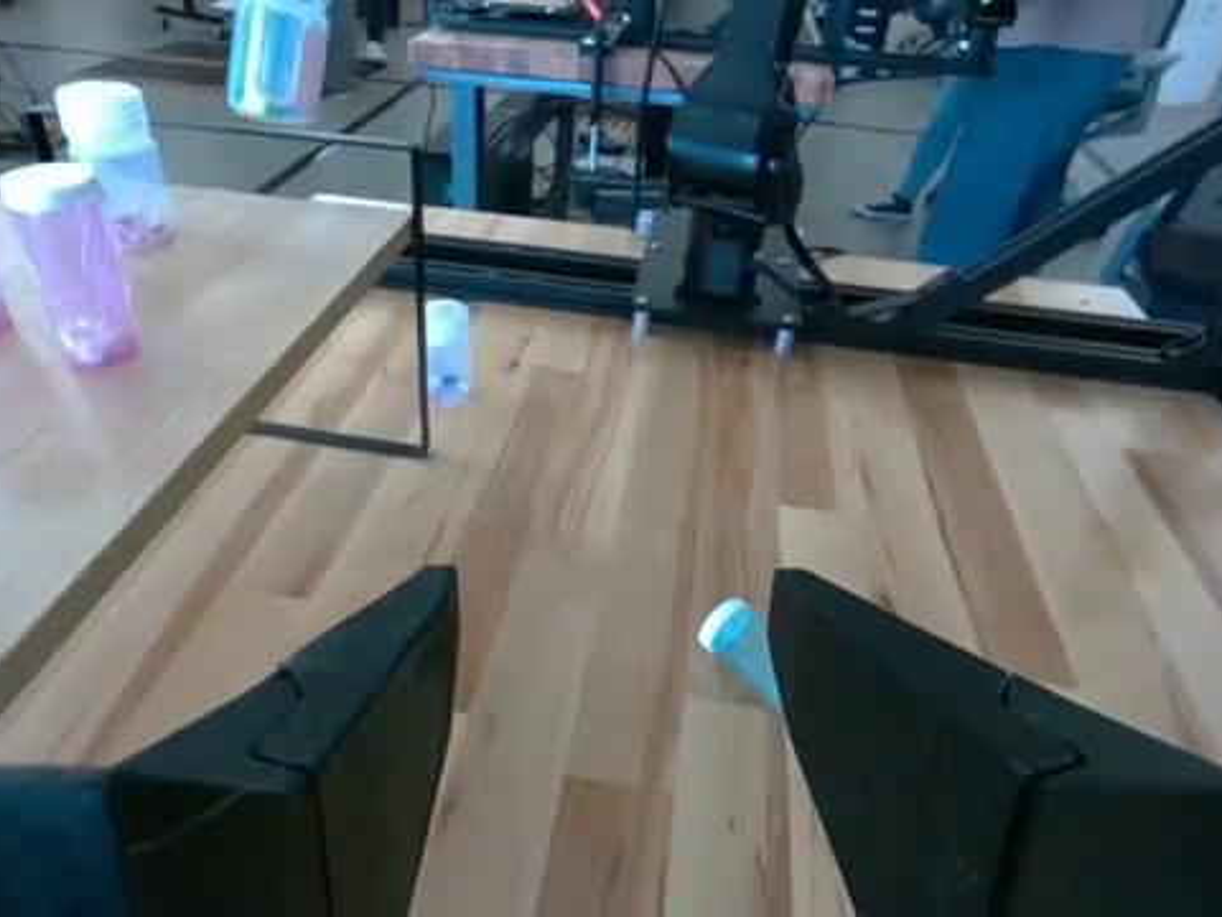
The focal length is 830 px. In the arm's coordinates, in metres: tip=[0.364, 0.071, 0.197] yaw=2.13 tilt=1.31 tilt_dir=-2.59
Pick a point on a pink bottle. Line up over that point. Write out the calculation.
Pink bottle: pixel (49, 192)
Where the gripper would land: below the picture
Offset right in the picture: about -0.160 m
Offset up in the picture: about 0.165 m
Picture right, in the arm's axes = (cos(yaw), sin(yaw)) = (cos(2.13), sin(2.13)) = (-0.531, 0.848)
Picture up, in the arm's axes = (-sin(yaw), cos(yaw)) = (-0.848, -0.531)
Move = offset right * picture right + offset up * picture up = -0.160 * (-0.531, 0.848) + 0.165 * (-0.848, -0.531) = (-0.055, -0.223) m
New position = tip + move = (0.364, 0.071) + (-0.055, -0.223) = (0.309, -0.152) m
Distance to move = sqrt((-0.055)^2 + (-0.223)^2) = 0.230 m
Lined up before the move (within 0.02 m)? 0.230 >= 0.02, so no
